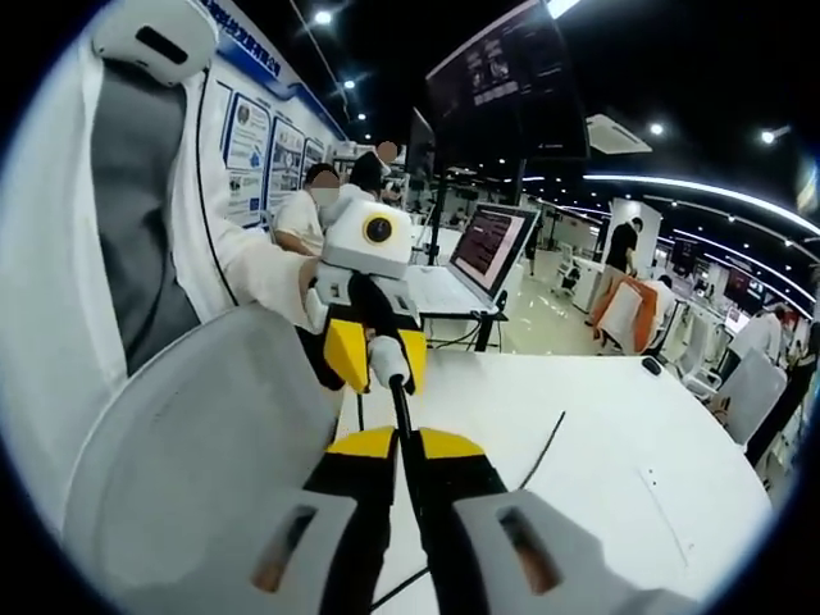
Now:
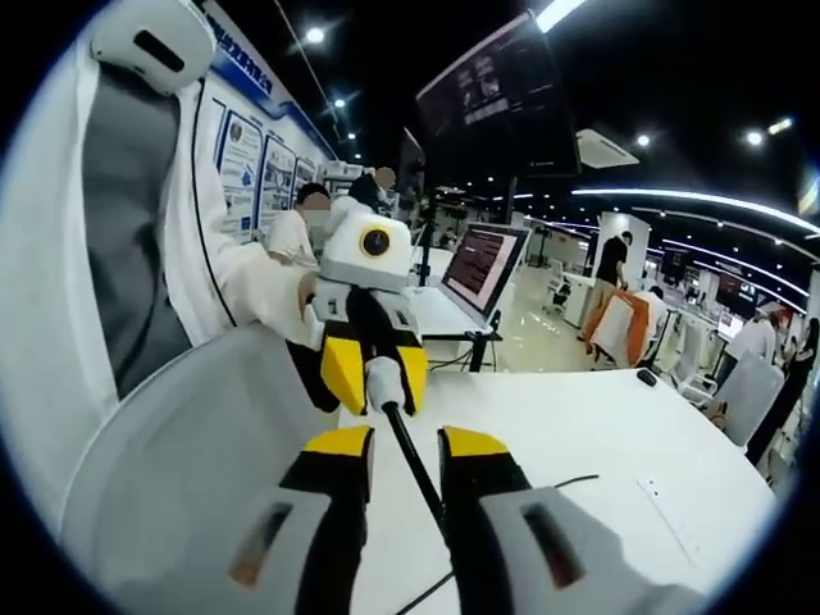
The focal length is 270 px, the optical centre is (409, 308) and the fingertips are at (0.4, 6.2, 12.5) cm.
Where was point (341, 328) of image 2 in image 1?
[344, 311]
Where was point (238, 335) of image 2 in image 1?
[242, 313]
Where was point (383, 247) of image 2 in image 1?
[385, 235]
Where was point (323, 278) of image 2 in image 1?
[326, 263]
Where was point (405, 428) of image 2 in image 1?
[406, 405]
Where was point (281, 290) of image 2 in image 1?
[281, 276]
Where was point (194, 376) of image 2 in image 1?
[200, 353]
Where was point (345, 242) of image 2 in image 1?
[347, 229]
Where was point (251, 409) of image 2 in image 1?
[257, 387]
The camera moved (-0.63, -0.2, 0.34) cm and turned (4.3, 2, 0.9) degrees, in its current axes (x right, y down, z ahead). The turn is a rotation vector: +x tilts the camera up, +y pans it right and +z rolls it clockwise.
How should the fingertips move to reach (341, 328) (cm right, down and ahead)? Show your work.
In image 1: (344, 311)
Lens distortion: small
Without the rotation = (344, 311) rotated by (-4.3, -2, -0.9) degrees = (334, 333)
Disparity in x = 334 - 341 = -7 px, too small to triangulate
Depth ≈ 17.4 cm
Right of the camera = (x - centre x) × depth / focal length = (341 - 409) × 17.4 / 270 = -4.4 cm
Down from the camera = (y - centre y) × depth / focal length = (328 - 308) × 17.4 / 270 = 1.3 cm
Offset = (right, down, depth) - fingertips = (-4.4, 1.3, 17.4) - (0.4, 6.2, 12.5) = (-4.8, -4.9, 4.9) cm
Between the fingers? no
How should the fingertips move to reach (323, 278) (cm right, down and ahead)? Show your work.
In image 1: (326, 263)
Lens distortion: small
Without the rotation = (326, 263) rotated by (-4.3, -2, -0.9) degrees = (316, 285)
Disparity in x = 316 - 323 = -7 px, too small to triangulate
Depth ≈ 23.0 cm
Right of the camera ≈ -7.6 cm
Down from the camera ≈ -2.6 cm
Offset = (right, down, depth) - fingertips = (-7.6, -2.6, 23.0) - (0.4, 6.2, 12.5) = (-8.0, -8.8, 10.5) cm
Between the fingers? no
